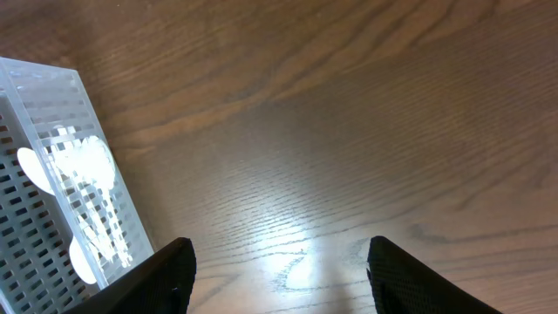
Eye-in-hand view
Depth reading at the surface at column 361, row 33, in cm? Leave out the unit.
26.9
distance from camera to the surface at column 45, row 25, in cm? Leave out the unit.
29.9
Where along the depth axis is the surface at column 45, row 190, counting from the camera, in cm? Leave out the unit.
33.1
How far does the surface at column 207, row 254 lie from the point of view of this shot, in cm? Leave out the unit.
34.5
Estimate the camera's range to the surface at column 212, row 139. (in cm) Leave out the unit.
31.0
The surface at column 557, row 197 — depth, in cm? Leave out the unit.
28.6
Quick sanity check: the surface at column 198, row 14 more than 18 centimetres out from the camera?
yes
